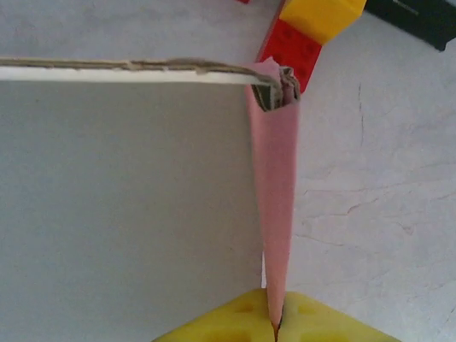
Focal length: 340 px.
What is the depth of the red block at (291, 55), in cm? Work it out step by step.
Real size: about 3.3 cm
Edges: (265, 39), (313, 69)
Apparent size = sqrt((313 - 265)^2 + (69 - 39)^2) = 57 px
Depth = focal length * real size / apparent size = 340 * 3.3 / 57 = 19.7 cm
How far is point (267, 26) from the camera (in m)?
0.211
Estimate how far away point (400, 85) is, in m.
0.248
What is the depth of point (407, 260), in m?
0.246
